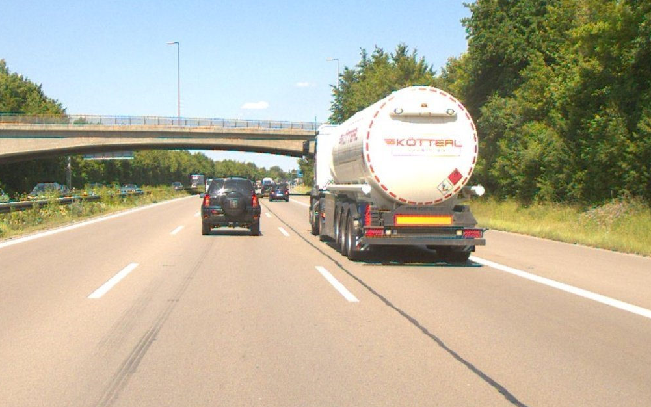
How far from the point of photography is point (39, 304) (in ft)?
42.3

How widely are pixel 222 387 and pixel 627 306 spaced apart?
7699 millimetres

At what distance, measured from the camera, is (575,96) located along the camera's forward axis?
43951 millimetres

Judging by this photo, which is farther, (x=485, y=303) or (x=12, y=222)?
(x=12, y=222)

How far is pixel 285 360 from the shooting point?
9069 mm

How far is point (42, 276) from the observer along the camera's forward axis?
54.6 feet

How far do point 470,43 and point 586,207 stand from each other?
16.8 m

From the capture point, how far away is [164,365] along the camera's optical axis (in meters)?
8.78

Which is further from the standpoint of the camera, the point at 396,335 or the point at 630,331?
the point at 630,331

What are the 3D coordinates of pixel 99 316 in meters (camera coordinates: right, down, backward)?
(-2.56, 1.23, -11.78)

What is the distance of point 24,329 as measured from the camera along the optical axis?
35.4 ft

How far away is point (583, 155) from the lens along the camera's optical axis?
142 feet

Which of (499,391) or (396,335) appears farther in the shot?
(396,335)

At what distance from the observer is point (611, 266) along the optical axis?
20.6m

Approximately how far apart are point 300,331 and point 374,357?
5.63 ft

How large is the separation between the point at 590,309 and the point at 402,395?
253 inches

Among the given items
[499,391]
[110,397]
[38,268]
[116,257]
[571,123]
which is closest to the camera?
[110,397]

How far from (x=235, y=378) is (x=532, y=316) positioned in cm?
544

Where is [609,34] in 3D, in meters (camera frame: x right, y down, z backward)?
(10.19, -5.79, -38.45)

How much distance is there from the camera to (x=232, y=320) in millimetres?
11767

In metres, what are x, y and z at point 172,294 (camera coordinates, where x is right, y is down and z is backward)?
(-2.10, 1.19, -14.29)

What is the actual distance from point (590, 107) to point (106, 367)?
1475 inches

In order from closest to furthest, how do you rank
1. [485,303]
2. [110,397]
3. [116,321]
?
1. [110,397]
2. [116,321]
3. [485,303]
